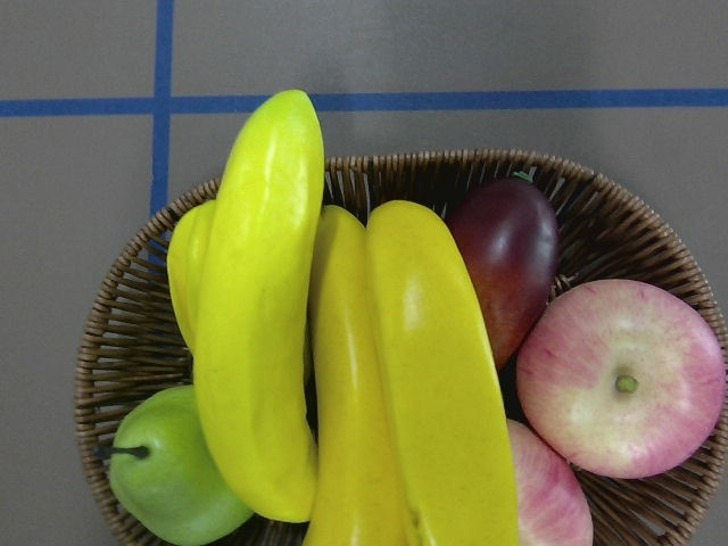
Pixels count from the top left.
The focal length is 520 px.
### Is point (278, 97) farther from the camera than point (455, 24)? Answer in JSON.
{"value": false}

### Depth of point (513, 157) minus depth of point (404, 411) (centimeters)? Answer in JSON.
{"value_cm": 7.8}

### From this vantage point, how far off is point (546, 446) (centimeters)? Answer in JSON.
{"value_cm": 22.7}

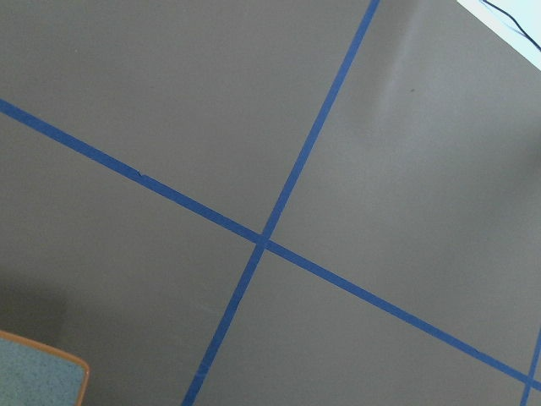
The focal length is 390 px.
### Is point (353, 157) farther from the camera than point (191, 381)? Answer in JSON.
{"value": true}

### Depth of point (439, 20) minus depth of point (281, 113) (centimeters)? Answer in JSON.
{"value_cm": 8.4}

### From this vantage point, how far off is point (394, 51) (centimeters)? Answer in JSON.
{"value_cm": 47.1}

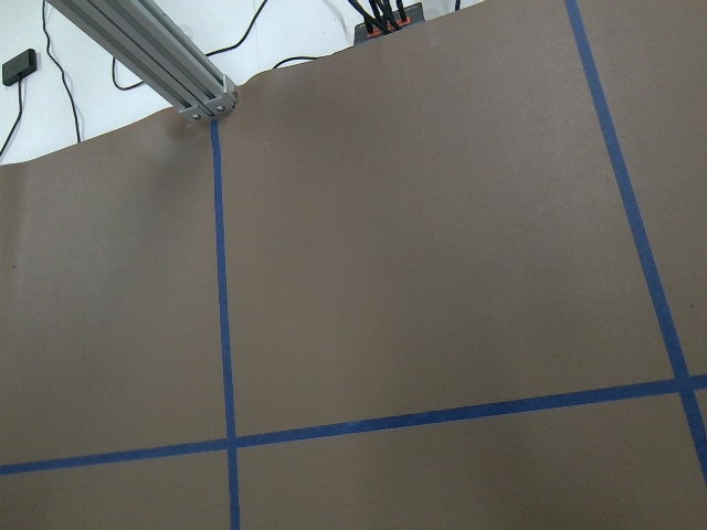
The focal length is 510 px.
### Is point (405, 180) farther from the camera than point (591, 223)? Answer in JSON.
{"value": true}

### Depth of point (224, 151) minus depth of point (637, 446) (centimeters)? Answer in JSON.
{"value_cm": 20.5}

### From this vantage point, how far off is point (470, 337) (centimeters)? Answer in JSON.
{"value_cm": 44.6}

